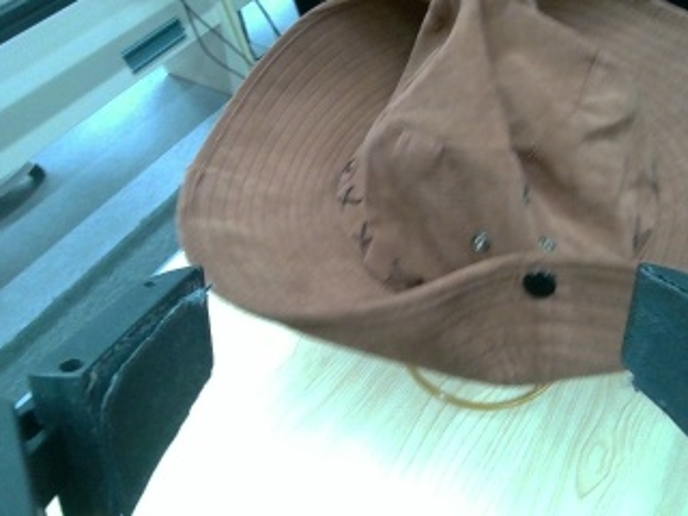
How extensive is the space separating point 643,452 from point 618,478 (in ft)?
0.096

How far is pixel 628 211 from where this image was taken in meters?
0.211

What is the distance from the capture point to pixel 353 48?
0.332 meters

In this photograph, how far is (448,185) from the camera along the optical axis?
0.186m

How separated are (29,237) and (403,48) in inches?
63.57

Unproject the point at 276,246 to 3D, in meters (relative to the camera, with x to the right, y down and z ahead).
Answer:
(-0.037, -0.007, 0.259)

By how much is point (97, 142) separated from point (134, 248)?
61.0cm

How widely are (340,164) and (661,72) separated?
0.218 meters

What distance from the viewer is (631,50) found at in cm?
30.7

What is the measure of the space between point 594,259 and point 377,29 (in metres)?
0.237

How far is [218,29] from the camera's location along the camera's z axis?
4.974 feet

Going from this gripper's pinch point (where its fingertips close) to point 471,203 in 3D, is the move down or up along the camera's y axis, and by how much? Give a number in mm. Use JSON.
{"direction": "up", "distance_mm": 28}

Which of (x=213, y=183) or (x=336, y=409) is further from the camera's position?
(x=336, y=409)

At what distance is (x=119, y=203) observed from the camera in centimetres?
155.9

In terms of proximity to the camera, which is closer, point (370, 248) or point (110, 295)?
point (370, 248)

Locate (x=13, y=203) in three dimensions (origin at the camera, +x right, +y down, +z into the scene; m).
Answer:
(-1.154, -0.192, 1.668)

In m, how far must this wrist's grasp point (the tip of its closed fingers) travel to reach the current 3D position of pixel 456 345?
0.078

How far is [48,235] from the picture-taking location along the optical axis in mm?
1532

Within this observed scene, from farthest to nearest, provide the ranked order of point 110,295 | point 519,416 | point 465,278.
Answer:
point 110,295, point 519,416, point 465,278

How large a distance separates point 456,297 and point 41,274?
1.579 m

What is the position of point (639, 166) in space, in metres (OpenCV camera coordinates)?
(0.150, -0.046, 0.228)

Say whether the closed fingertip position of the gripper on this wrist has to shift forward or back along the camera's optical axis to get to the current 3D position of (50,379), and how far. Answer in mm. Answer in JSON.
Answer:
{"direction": "back", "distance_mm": 53}

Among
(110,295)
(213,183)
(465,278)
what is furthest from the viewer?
(110,295)

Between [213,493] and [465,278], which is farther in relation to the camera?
[213,493]

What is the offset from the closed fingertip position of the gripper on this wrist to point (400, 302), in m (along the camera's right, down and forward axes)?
(0.005, 0.009, 0.052)

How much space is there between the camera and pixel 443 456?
0.371 meters

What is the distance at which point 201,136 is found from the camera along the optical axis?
5.531 feet
